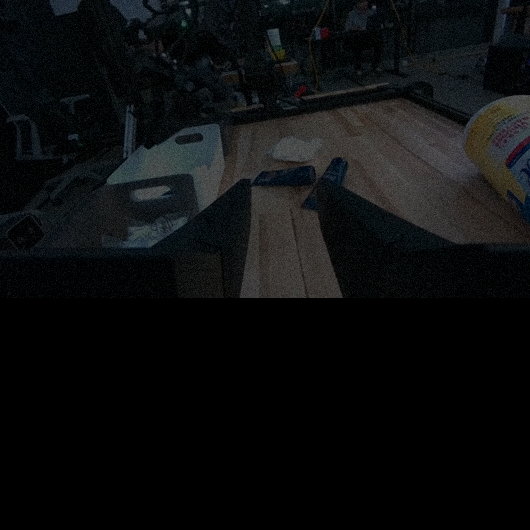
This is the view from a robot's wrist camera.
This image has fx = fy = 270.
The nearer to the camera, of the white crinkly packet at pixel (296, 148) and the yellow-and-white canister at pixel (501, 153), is the yellow-and-white canister.
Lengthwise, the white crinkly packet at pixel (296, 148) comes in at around 87 millimetres.
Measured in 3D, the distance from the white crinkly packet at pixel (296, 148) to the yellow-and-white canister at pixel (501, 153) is 297 millimetres.
